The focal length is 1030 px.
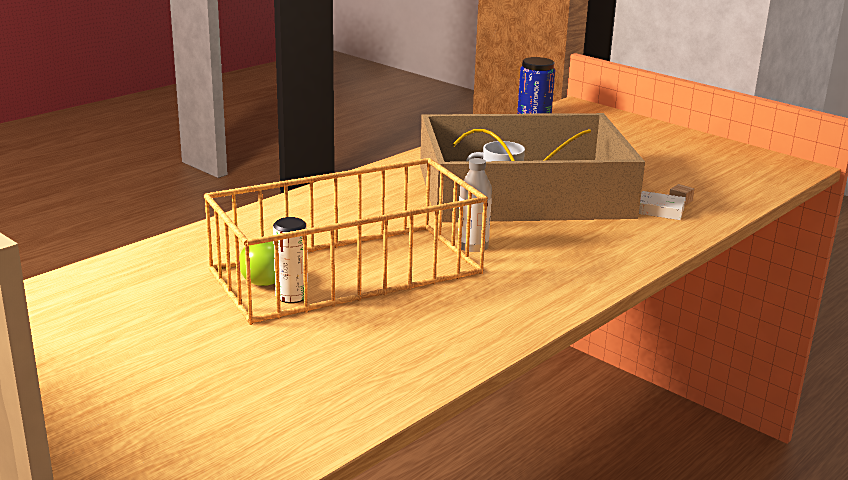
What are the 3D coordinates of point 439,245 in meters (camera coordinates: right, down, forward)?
(0.028, 0.010, 1.896)

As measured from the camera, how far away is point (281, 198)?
2077 millimetres

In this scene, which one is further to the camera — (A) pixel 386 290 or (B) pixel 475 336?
(A) pixel 386 290

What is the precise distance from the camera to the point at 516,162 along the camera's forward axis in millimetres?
1960

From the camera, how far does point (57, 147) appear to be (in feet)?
14.556

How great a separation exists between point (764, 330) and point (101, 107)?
3480 millimetres

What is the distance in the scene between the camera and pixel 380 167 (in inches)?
72.88

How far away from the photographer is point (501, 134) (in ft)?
7.332

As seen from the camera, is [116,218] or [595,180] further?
[116,218]

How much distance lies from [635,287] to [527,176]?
1.086 ft

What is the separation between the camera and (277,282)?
160.5 centimetres

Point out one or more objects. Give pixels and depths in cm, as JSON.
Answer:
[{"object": "bottle", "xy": [476, 210], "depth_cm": 184.0}, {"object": "jar", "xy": [536, 86], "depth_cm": 252.4}]

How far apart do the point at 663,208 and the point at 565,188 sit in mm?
208

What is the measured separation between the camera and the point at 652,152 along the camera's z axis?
2387 millimetres

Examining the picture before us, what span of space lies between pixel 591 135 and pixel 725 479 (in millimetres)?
913

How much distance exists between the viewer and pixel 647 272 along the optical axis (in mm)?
1819

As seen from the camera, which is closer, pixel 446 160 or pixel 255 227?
pixel 255 227

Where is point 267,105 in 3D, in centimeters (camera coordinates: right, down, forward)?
(-76.6, -65.8, 505.2)
